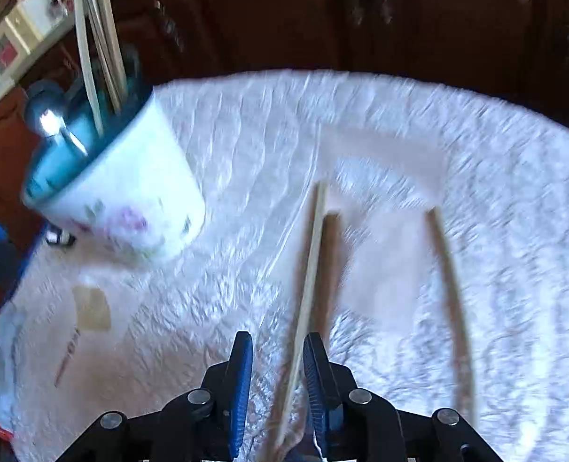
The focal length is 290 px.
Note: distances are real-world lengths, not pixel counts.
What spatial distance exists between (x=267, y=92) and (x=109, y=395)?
0.911 ft

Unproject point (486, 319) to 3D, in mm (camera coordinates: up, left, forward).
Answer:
(-49, -125, 140)

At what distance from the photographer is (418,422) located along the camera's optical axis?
0.063m

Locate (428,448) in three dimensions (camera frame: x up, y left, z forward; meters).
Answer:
(-0.057, -0.040, 0.055)

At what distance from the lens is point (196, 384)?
0.159 m

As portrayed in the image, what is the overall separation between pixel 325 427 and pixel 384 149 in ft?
0.594

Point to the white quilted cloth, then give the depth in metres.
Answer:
(504, 240), 0.155 metres

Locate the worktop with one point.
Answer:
(527, 226)

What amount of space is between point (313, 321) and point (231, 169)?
0.147m

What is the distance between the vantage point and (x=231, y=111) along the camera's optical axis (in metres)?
0.244

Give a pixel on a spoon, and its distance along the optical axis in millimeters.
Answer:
(48, 118), 103 millimeters

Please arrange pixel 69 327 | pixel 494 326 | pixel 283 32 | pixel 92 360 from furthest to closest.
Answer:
1. pixel 283 32
2. pixel 69 327
3. pixel 92 360
4. pixel 494 326

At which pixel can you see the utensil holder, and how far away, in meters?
(128, 188), 0.153 meters

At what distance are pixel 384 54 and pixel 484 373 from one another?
0.544 m

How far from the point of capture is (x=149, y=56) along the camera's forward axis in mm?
573

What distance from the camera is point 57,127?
0.356 feet

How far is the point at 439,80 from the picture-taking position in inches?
18.00

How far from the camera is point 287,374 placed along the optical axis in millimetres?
152

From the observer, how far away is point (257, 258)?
0.200 m

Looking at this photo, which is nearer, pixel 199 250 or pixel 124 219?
pixel 124 219

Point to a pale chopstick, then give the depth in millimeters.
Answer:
(307,292), 178 millimeters
